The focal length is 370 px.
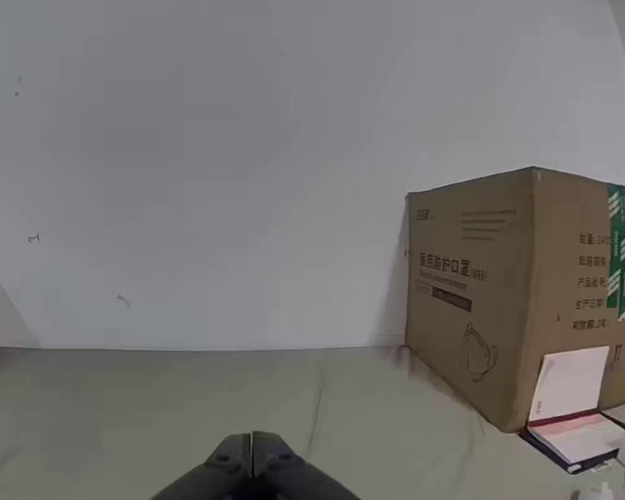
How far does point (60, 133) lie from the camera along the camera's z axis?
1.000 meters

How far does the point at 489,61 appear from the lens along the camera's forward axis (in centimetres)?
119.1

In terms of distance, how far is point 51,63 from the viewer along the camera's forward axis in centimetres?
97.8

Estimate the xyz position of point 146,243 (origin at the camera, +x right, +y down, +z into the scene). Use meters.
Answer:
(-0.515, -0.026, 1.065)

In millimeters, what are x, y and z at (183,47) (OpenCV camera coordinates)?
(-394, -680, 1052)

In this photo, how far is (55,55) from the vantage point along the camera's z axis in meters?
0.979

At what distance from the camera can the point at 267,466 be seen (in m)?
0.082

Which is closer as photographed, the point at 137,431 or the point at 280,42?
the point at 137,431

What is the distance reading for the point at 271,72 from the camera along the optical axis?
3.603 ft

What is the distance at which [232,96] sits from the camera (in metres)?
1.085

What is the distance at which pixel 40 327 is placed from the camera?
1011mm

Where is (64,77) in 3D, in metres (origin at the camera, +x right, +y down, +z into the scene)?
(-0.821, -0.631, 0.990)

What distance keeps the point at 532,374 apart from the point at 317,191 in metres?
0.784

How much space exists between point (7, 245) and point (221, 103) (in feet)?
2.935

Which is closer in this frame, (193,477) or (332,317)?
(193,477)

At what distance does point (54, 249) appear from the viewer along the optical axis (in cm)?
101.3

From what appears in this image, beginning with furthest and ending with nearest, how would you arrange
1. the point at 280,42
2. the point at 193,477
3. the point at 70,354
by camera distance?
1. the point at 280,42
2. the point at 70,354
3. the point at 193,477

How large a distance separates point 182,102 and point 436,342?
104.0cm

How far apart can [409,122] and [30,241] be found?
1.338 m

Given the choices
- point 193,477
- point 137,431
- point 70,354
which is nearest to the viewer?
point 193,477

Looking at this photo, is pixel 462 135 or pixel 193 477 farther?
pixel 462 135

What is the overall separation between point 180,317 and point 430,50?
1.253 meters

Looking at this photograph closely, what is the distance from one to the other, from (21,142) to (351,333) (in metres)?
1.325
